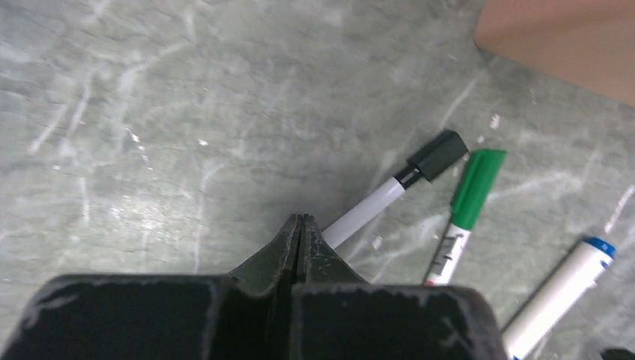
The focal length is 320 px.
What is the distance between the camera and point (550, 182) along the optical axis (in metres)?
0.172

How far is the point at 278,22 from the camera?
0.422 ft

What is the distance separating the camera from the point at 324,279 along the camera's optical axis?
0.076 meters

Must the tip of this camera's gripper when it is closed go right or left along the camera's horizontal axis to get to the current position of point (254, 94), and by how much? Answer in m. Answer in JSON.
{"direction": "left", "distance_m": 0.020}

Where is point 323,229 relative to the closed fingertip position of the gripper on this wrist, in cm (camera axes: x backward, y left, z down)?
(-0.8, -0.9, 0.5)

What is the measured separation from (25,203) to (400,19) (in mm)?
174

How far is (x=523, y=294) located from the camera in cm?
19.0

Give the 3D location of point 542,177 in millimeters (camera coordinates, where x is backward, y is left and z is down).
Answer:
(-170, -120, -2)

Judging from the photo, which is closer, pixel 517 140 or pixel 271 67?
pixel 271 67

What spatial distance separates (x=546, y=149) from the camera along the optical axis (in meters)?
0.166

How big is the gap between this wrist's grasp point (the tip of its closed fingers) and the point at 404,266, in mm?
63

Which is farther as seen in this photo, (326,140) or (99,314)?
(326,140)

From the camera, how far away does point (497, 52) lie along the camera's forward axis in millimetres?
146

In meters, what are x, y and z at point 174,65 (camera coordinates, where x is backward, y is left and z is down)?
(-0.127, 0.056, -0.046)

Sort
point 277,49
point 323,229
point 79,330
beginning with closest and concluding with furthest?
point 79,330
point 277,49
point 323,229

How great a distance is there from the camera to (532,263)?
18.5 cm

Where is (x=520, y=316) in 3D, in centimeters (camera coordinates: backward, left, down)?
(-19.0, -12.1, 7.9)

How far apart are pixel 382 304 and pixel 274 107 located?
116 millimetres

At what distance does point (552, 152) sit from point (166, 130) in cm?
18.8

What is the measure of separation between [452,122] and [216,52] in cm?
11.0

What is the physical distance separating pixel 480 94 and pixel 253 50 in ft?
0.346

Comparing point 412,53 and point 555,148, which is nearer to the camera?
point 412,53

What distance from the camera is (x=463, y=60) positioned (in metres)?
0.146

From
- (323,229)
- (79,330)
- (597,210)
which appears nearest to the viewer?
(79,330)

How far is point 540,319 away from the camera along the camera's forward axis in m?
0.181

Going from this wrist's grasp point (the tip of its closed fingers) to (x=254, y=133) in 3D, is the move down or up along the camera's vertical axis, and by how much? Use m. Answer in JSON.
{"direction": "up", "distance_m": 0.038}
